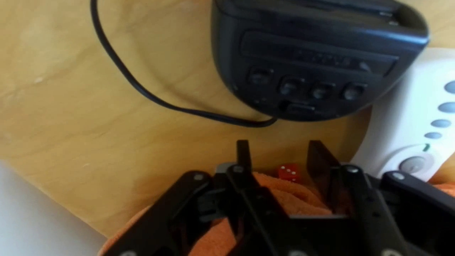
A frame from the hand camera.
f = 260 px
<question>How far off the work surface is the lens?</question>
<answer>It's 15.1 centimeters up.</answer>
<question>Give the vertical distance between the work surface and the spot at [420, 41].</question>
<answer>It's 4.1 centimeters up.</answer>
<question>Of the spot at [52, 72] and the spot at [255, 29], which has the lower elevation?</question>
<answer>It's the spot at [52, 72].</answer>
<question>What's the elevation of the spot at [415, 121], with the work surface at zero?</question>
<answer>Its height is 3.3 centimeters.</answer>
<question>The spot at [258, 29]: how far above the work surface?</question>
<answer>It's 4.0 centimeters up.</answer>
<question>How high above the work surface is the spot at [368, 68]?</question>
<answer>Its height is 4.1 centimeters.</answer>
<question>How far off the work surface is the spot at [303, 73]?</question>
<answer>It's 4.0 centimeters up.</answer>
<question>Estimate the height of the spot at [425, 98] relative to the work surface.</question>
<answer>It's 3.2 centimeters up.</answer>
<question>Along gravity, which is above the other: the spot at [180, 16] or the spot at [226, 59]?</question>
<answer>It's the spot at [226, 59].</answer>
